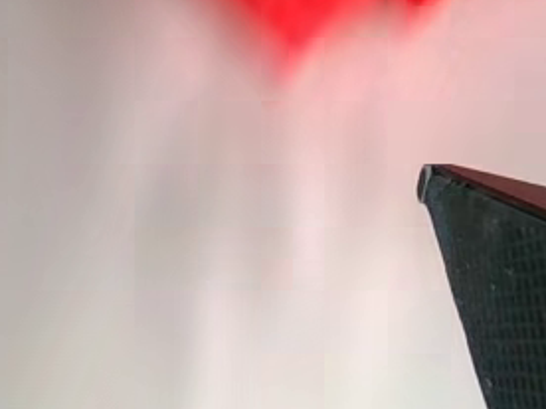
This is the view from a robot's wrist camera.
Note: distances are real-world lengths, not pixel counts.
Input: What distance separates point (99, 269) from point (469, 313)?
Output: approximately 87 mm
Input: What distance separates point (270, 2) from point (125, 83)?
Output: approximately 40 mm
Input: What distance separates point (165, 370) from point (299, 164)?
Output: approximately 61 mm
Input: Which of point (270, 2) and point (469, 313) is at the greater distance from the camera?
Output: point (270, 2)
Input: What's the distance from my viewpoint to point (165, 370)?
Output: approximately 160 mm
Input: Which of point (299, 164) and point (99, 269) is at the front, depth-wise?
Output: point (99, 269)
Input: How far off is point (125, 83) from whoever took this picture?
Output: approximately 188 mm
